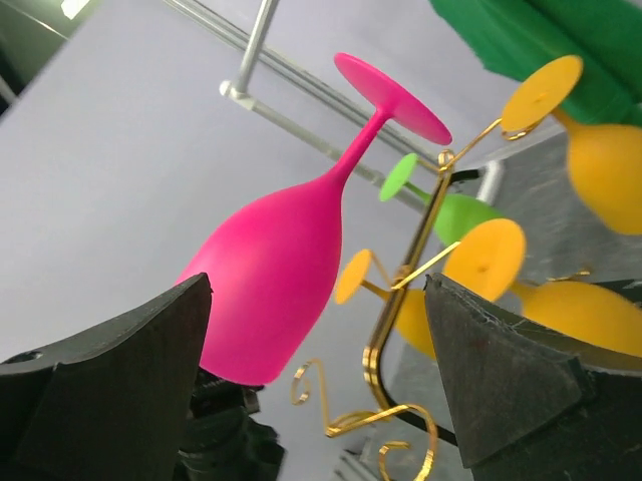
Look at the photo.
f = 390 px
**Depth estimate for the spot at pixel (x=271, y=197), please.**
20.1 cm, roughly.

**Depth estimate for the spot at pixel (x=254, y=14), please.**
It's 83.8 cm away.

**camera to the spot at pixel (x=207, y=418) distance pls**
Maybe 26.3 cm.

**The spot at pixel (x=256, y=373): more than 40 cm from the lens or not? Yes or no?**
No

